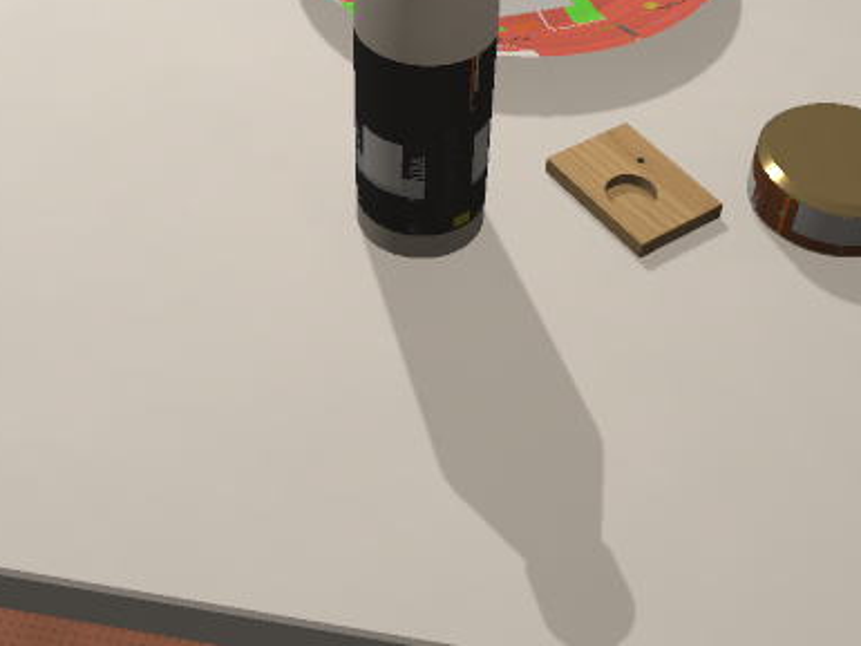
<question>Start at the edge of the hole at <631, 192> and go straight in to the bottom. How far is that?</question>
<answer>Roughly 0.7 cm</answer>
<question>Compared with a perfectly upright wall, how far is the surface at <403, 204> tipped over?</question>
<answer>Roughly 0°</answer>
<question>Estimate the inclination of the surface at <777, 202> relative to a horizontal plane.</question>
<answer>Roughly 89°</answer>
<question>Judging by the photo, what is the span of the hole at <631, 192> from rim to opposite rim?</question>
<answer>Roughly 2.7 cm</answer>
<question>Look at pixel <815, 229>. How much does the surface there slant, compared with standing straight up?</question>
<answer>Roughly 0°</answer>
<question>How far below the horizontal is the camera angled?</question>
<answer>Roughly 48°</answer>
